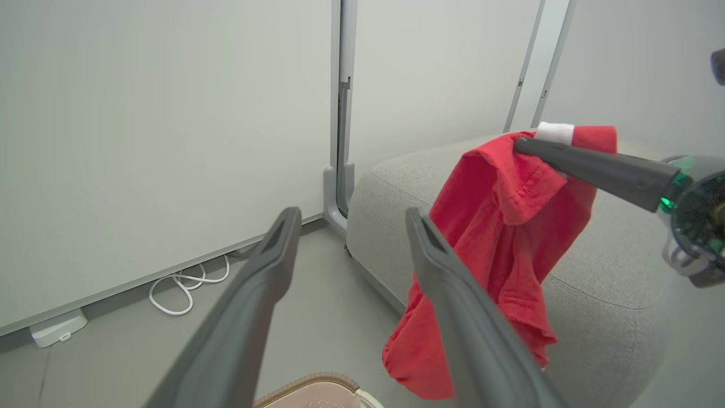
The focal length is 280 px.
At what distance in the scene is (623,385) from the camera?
0.30 meters

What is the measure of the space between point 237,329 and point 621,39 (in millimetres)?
1611

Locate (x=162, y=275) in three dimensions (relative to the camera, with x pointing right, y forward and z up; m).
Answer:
(-0.494, 0.664, -0.194)

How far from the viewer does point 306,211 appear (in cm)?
88.7

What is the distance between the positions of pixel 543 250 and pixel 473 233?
0.169 feet

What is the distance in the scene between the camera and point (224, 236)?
2.417 feet

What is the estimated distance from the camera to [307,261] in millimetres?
833

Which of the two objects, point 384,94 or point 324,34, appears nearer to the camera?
point 324,34

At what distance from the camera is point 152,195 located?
58.8 cm

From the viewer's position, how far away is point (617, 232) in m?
0.40

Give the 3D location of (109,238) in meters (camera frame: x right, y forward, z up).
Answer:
(-0.538, 0.565, -0.089)

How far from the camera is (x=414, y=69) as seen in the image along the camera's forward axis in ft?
3.04

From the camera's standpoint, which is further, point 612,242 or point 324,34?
point 324,34

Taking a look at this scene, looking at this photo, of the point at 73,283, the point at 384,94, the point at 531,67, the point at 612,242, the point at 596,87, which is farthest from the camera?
the point at 531,67

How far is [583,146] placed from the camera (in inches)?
6.34

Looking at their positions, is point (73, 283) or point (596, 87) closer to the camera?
point (73, 283)

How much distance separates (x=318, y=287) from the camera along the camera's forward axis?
0.75 metres

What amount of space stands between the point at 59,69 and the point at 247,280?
0.63 meters

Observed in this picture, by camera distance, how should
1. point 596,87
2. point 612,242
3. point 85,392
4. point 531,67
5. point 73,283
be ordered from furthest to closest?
point 531,67
point 596,87
point 73,283
point 85,392
point 612,242

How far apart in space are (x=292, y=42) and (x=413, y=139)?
23.09 inches

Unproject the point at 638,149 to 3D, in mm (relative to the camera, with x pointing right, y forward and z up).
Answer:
(864, 829, 148)

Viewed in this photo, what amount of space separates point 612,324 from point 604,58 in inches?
52.23

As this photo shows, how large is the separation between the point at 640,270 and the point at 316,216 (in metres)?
0.78
